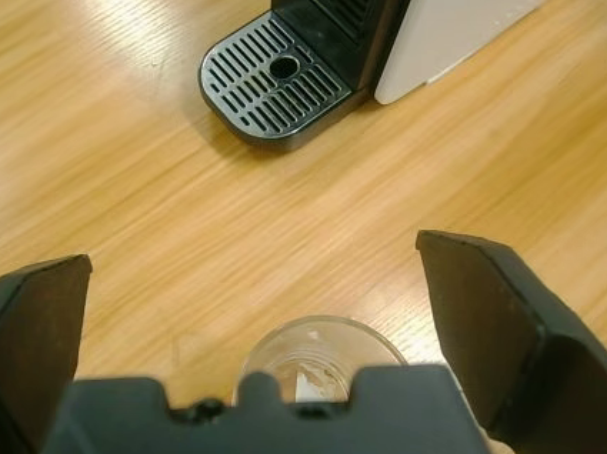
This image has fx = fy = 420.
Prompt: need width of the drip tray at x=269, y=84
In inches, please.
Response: 3.3 in.

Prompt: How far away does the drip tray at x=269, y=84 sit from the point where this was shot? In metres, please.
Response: 0.267 m.

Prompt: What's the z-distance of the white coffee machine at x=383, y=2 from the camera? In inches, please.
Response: 8.2 in.

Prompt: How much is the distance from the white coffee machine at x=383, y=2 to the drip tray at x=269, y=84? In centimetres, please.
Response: 8.1 cm.

